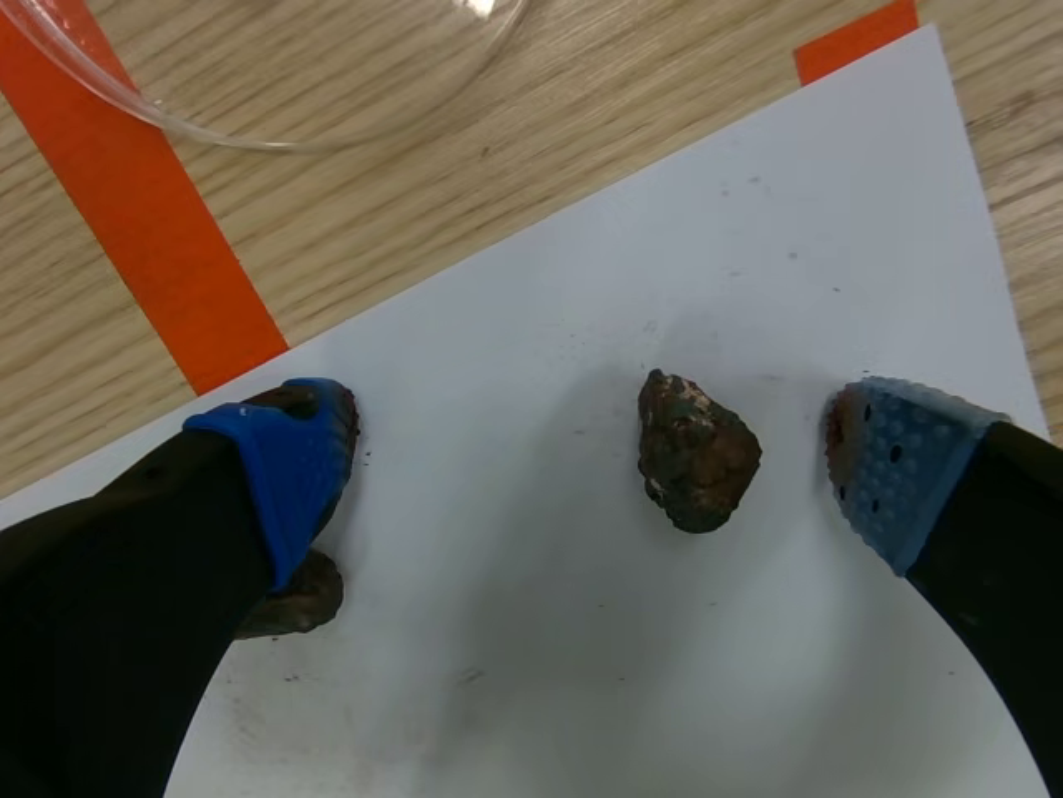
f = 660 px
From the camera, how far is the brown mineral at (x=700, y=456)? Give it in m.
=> Around 0.100 m.
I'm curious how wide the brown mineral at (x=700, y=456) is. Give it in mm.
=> roughly 20 mm
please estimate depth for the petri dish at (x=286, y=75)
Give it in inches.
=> I'd say 4.1 in.
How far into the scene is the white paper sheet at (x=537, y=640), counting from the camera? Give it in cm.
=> It's roughly 13.1 cm from the lens.
